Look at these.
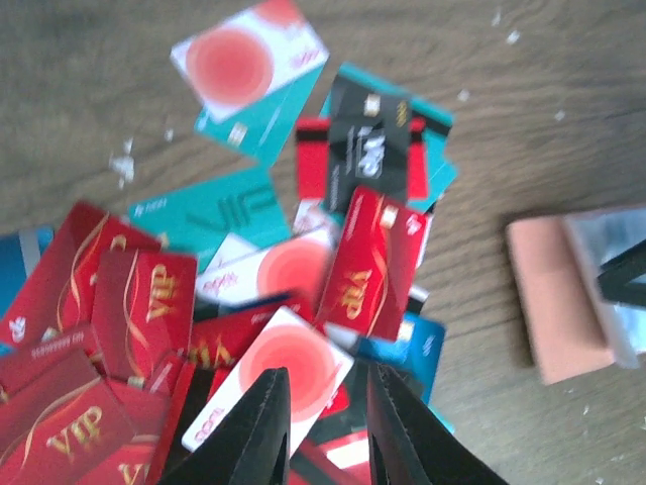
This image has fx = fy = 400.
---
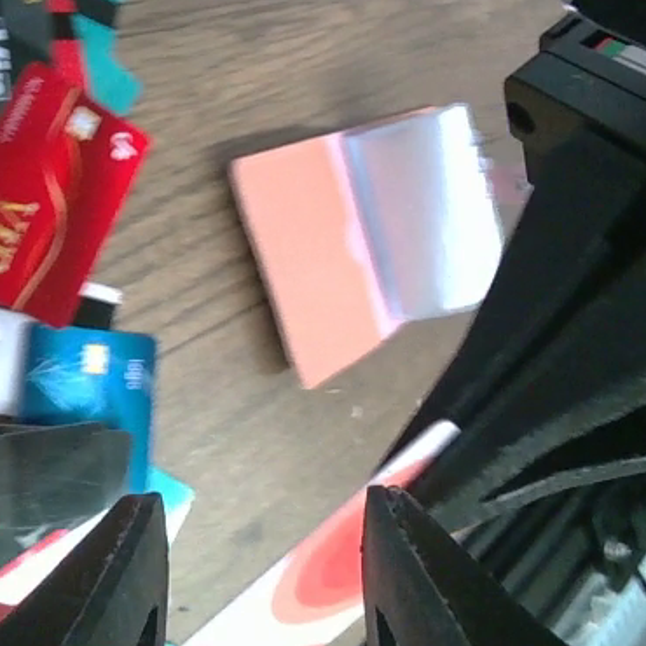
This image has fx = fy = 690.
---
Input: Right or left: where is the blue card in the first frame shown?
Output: Left
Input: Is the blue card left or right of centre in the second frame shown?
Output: Left
